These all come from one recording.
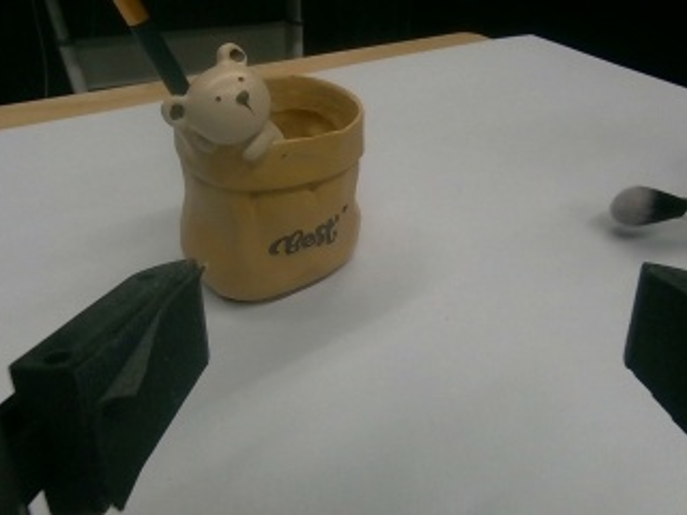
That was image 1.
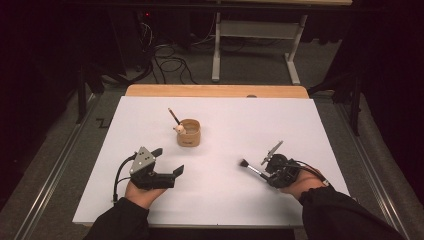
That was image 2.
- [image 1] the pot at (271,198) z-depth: 182 millimeters
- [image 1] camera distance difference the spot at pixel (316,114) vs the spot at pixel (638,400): 45 millimeters
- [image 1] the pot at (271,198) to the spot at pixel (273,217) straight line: 9 millimeters
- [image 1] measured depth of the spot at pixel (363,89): 422 millimeters
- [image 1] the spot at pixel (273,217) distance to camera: 187 millimeters
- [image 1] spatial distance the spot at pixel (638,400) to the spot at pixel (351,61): 456 millimeters
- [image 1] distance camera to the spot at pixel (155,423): 74 millimeters
